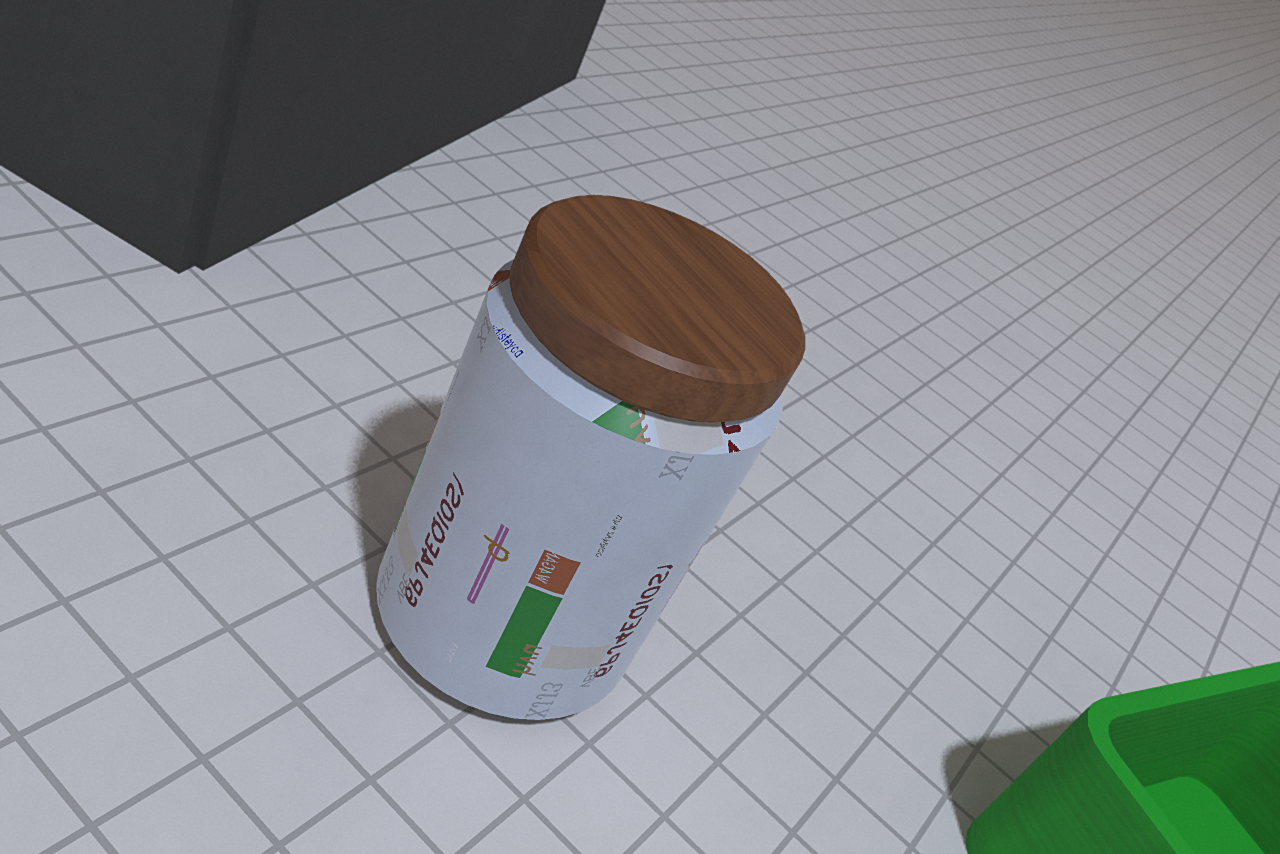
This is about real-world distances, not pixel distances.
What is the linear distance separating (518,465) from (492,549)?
1.02 inches

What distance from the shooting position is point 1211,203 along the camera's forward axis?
107.3 centimetres

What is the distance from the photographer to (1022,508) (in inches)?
19.98

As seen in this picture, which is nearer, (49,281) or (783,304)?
(783,304)

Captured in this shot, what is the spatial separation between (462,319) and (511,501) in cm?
19.4

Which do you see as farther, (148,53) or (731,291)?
(148,53)

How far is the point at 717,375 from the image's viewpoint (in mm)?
244

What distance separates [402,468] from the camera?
0.37 m

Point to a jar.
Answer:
[583, 453]

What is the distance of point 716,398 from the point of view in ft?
0.81

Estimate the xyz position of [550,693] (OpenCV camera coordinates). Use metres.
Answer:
(-0.023, 0.069, 0.301)

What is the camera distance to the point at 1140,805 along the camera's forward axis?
0.29 meters

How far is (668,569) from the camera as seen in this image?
0.931 feet

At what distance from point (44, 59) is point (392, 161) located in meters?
0.15

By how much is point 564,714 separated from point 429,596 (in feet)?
0.17

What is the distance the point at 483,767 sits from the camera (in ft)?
0.97

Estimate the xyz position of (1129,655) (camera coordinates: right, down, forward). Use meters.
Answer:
(0.192, 0.090, 0.454)

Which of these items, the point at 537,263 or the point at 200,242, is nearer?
the point at 537,263
